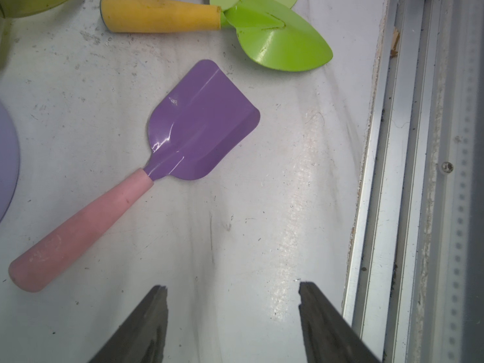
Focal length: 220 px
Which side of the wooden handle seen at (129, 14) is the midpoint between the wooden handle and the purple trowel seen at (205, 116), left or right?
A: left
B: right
B
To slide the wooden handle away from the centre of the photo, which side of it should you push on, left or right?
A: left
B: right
B
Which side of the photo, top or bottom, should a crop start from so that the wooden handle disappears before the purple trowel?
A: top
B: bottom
A
